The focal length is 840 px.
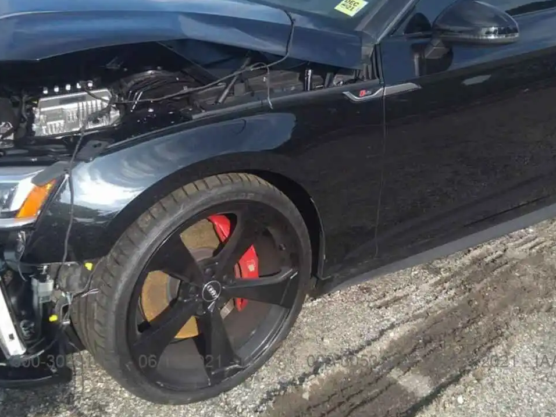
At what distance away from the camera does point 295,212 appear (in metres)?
2.91

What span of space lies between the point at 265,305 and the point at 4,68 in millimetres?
1235

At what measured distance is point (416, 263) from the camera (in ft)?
11.3

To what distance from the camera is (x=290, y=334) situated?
337cm

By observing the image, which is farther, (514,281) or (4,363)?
(514,281)

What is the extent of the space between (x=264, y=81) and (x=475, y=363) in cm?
137

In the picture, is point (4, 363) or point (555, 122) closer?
point (4, 363)

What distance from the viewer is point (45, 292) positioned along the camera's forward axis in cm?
255

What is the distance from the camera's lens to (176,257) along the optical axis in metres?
2.69

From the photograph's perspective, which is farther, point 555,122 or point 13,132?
point 555,122

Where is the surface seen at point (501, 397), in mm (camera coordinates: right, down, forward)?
(813, 683, 3074)

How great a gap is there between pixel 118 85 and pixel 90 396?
42.9 inches

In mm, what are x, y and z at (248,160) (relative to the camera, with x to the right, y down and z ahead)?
(-95, -158, 2701)

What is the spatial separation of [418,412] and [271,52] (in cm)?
135

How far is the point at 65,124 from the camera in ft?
8.95

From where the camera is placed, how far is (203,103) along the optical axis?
2.73 m

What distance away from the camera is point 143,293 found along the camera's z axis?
2.86 m

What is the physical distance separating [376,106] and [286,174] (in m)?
0.45

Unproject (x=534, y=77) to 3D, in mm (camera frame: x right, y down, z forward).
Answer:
(1069, -545, 3427)

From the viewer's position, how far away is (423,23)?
10.1ft

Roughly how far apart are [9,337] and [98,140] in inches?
25.0
